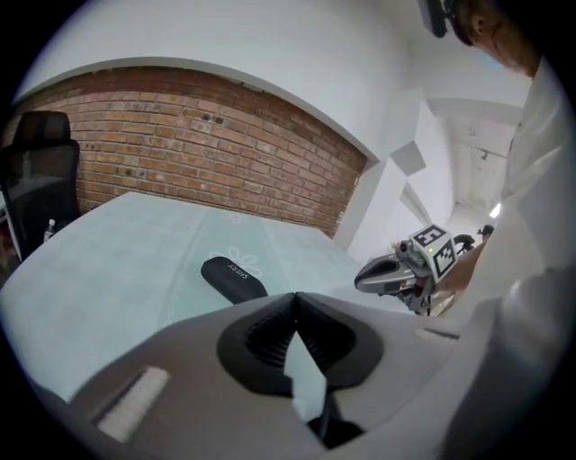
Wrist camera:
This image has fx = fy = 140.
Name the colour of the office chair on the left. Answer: Black
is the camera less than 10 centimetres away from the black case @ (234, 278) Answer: no
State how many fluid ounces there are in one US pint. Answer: There are 16 US fluid ounces in one US pint.
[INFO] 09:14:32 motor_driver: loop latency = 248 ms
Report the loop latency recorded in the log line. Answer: 248 ms
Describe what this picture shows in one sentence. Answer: A wide-angle view from a gripper shows a dark elongated case on a pale table, with a brick wall behind it and a person holding another gripper device on the right.
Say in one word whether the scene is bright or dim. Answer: Bright
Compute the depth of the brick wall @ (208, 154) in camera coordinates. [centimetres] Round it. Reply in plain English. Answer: Depth: 58 centimetres.
